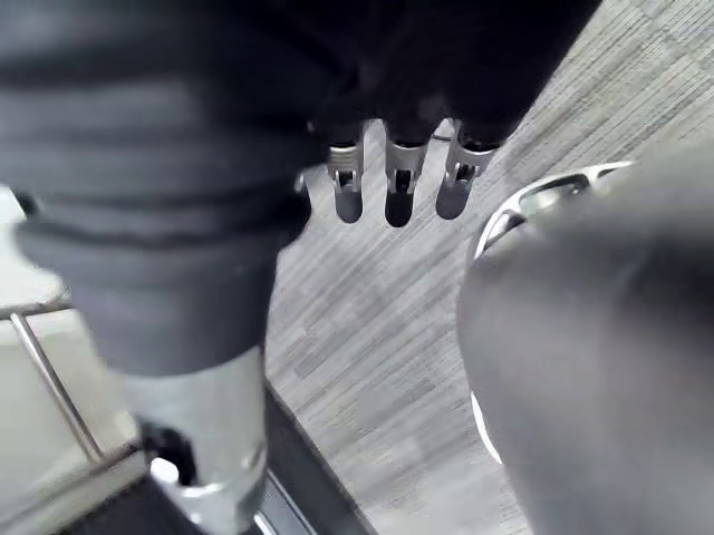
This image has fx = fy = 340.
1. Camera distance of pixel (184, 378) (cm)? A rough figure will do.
7 centimetres.
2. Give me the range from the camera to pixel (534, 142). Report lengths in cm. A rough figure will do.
49 centimetres.
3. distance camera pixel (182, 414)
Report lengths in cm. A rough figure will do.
7 centimetres.
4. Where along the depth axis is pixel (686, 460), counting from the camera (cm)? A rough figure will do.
9 centimetres.
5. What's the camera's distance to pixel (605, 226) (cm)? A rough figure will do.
17 centimetres.
